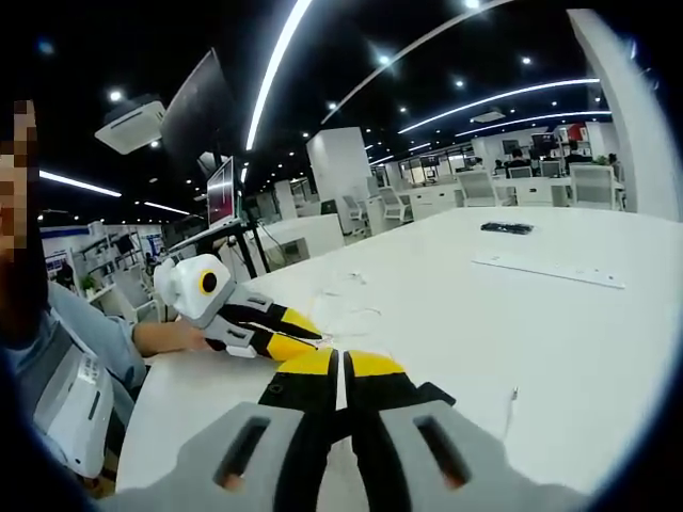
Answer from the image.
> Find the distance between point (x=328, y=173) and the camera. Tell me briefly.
That's 4.81 m.
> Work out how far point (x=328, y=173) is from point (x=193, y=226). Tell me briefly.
roughly 3.88 m
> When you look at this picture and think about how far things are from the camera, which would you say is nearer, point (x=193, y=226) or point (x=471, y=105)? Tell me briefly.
Point (x=471, y=105) is nearer.
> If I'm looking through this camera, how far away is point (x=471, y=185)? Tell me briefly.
Around 2.11 m.
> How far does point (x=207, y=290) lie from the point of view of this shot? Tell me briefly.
I'd say 0.22 m.
